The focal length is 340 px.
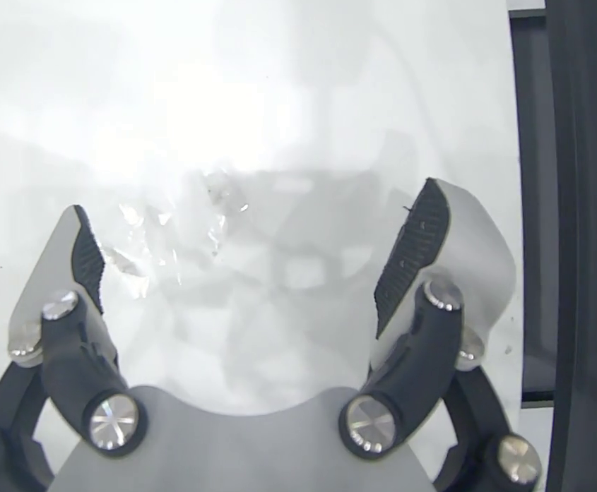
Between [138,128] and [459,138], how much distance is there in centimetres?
15.0

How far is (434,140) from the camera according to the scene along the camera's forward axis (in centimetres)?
15.3

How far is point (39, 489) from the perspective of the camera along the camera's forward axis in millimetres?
60

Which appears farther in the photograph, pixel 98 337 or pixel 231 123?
pixel 231 123

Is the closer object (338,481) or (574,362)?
(338,481)

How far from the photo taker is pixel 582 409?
0.403 meters

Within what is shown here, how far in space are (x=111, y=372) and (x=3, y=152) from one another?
0.157 meters

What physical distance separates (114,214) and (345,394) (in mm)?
140

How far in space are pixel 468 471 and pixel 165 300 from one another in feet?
0.453

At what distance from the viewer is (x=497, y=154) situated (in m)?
0.156

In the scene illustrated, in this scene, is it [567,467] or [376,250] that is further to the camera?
[567,467]

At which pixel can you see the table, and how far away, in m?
(168, 9), 0.136 m

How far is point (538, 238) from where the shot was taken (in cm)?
70.2

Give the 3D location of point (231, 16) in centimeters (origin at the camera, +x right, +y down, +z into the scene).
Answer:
(-3.1, -10.5, 13.8)

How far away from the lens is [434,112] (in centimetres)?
15.1

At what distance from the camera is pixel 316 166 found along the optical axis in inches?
6.08

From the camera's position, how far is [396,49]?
14.4 centimetres

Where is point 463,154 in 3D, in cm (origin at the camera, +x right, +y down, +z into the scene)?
(7.3, -4.1, 15.5)
